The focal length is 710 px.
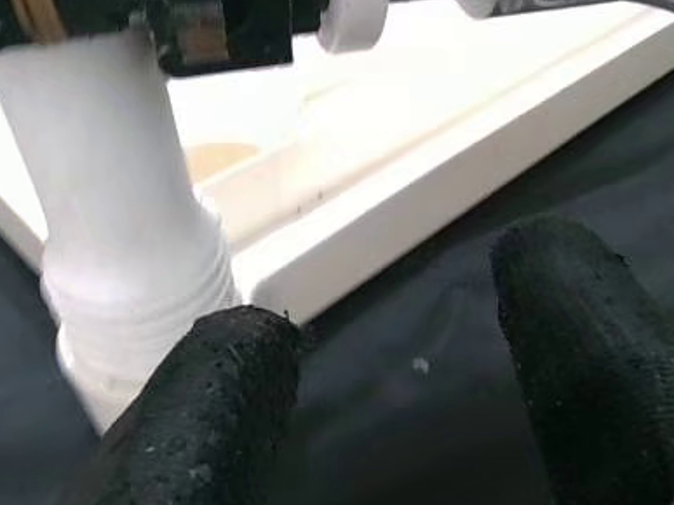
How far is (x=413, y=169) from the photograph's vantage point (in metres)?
0.25

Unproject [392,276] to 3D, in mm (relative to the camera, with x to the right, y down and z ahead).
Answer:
(18, 9, 247)

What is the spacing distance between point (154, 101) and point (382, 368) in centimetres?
11.3

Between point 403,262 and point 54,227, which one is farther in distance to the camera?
point 403,262

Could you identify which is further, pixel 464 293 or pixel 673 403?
pixel 464 293

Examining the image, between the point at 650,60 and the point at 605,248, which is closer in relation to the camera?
the point at 605,248

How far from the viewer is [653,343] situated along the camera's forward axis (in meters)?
0.07

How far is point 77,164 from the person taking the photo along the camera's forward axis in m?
0.14

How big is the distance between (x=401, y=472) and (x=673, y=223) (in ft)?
0.48

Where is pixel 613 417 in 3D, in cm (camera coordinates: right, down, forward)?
(2.7, 1.6, 6.8)

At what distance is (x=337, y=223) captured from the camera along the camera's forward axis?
23.1cm

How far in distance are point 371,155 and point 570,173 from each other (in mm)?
88

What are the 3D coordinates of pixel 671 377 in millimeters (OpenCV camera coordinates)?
(31, 12, 65)

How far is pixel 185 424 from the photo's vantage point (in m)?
0.07

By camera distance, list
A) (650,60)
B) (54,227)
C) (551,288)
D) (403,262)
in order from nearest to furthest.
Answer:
(551,288)
(54,227)
(403,262)
(650,60)

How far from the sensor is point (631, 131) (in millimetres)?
310

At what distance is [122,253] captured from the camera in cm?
16.0

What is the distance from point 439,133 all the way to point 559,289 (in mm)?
190

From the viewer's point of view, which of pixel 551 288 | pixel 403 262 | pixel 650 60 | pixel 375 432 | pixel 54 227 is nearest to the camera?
pixel 551 288

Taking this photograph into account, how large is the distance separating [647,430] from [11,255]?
0.25m

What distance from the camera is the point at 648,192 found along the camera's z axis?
278 mm

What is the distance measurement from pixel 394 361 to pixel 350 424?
0.03 m

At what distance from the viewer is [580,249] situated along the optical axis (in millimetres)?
89
